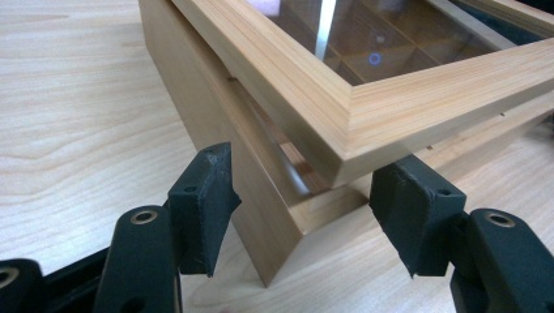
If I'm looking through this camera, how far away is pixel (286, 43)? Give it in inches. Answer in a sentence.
The scene depth at pixel (286, 43) is 3.7 in.
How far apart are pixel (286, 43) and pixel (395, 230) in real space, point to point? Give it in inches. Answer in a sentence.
The direct distance between pixel (286, 43) and pixel (395, 230) works out to 2.7 in.
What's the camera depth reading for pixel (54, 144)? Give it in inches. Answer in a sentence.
Pixel (54, 144) lies at roughly 7.0 in from the camera.
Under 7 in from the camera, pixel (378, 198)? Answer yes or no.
yes
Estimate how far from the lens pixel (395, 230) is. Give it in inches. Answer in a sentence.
The camera is separated from pixel (395, 230) by 3.3 in.
